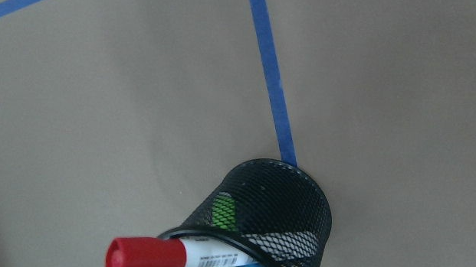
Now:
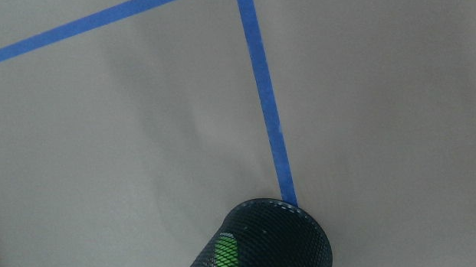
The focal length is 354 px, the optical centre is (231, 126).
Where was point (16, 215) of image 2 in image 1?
[13, 178]
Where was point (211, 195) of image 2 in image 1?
[208, 155]
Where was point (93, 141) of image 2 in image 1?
[90, 101]
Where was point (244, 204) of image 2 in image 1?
[243, 164]
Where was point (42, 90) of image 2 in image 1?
[38, 48]
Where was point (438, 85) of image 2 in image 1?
[446, 34]
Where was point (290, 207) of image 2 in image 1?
[290, 168]
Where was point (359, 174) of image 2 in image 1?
[360, 130]
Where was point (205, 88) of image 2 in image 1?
[204, 42]
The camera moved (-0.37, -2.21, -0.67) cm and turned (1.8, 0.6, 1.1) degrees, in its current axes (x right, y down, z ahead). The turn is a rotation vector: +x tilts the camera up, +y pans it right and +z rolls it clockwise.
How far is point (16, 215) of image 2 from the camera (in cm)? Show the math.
In image 1: (13, 178)
Lens distortion: small
Without the rotation = (13, 178) rotated by (-1.8, -0.6, -1.1) degrees = (8, 194)
Parallax in y = 194 - 215 = -21 px
Pixels from centre = 194 - 126 = 68 px
Depth = (focal length * move down - pixels from centre * move ahead) / parallax = (354 * (-2.21) - 68 * (-0.67)) / (-21) = (-782.34 - (-45.56)) / (-21) = -736.78 / (-21) = 35.1 cm
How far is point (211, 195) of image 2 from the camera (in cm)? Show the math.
In image 1: (208, 155)
Lens distortion: small
Without the rotation = (208, 155) rotated by (-1.8, -0.6, -1.1) degrees = (205, 167)
Parallax in y = 167 - 195 = -28 px
Pixels from centre = 167 - 126 = 41 px
Depth = (focal length * move down - pixels from centre * move ahead) / parallax = (354 * (-2.21) - 41 * (-0.67)) / (-28) = (-782.34 - (-27.47)) / (-28) = -754.87 / (-28) = 27.0 cm
